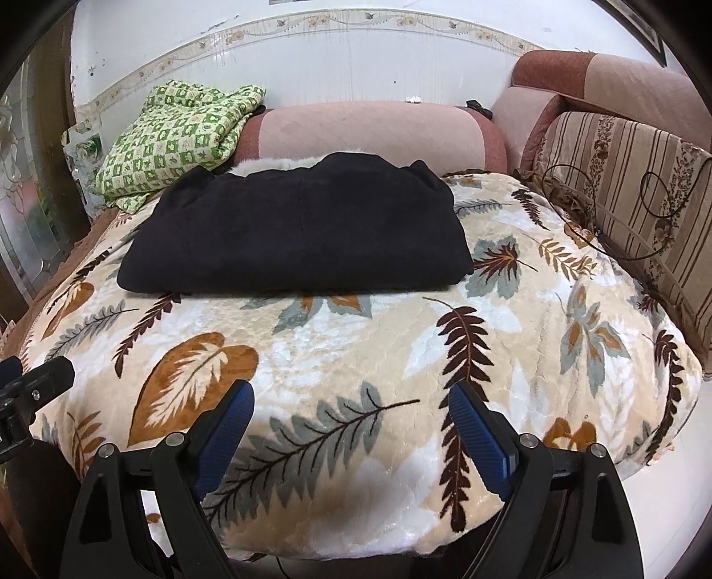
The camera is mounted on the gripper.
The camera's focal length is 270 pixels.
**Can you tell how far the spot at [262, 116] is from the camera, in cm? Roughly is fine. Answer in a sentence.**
The spot at [262, 116] lies at roughly 64 centimetres from the camera.

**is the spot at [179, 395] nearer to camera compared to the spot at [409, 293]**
Yep

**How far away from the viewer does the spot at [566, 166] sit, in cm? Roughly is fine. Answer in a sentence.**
The distance from the camera to the spot at [566, 166] comes out to 48 centimetres.

